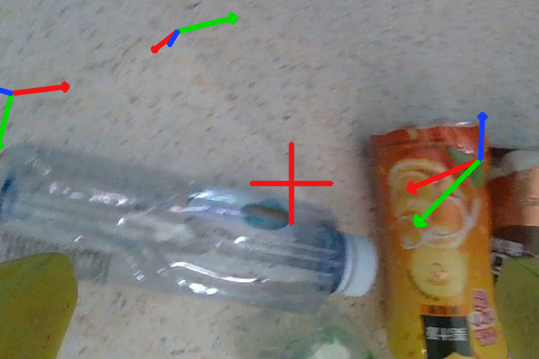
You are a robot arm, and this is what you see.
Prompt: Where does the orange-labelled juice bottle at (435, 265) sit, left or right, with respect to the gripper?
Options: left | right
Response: right

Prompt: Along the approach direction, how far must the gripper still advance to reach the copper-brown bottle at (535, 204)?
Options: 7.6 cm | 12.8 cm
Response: 12.8 cm

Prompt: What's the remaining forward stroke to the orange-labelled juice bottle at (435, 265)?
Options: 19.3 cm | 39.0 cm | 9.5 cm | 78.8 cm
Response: 9.5 cm

